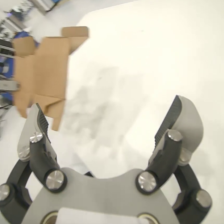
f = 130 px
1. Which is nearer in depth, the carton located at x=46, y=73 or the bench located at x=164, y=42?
carton
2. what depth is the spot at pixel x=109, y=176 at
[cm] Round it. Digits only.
26
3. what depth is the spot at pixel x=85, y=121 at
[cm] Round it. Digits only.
35
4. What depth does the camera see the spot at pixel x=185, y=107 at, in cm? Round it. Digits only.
9
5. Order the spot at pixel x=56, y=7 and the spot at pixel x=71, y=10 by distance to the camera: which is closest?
spot at pixel x=71, y=10
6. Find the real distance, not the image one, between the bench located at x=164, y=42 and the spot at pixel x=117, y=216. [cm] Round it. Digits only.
38
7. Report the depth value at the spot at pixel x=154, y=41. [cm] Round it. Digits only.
34
